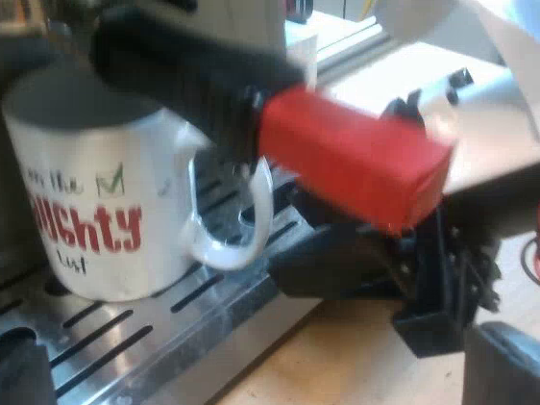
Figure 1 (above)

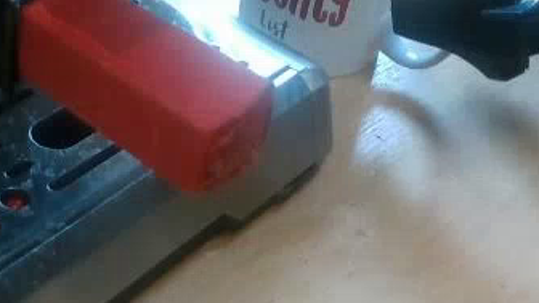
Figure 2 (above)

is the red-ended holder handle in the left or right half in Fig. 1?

right

